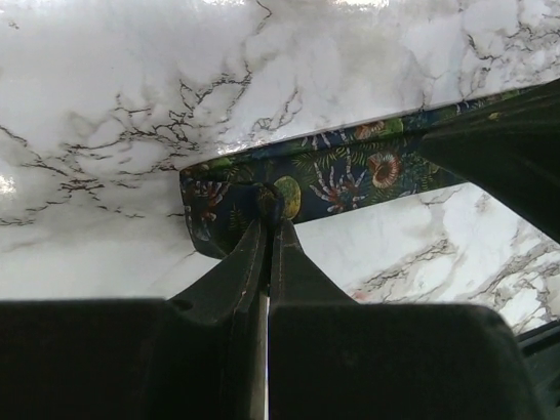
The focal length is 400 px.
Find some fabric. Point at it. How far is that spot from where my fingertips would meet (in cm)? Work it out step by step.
Where the fingertips would meet: at (272, 229), depth ~ 14.9 cm
Fabric: at (338, 171), depth ~ 19.9 cm
Ahead = object depth - fingertip depth = 19.9 - 14.9 = 5.0 cm
Right of the fingertips ~ 3.1 cm
Down from the fingertips ~ -2.2 cm
Straight-line distance = sqrt(ahead**2 + right**2 + down**2) = sqrt(5.0**2 + 3.1**2 + (-2.2)**2) = 6.3 cm
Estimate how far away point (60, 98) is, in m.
0.145
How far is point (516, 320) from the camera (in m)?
0.344
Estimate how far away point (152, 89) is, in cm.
15.8
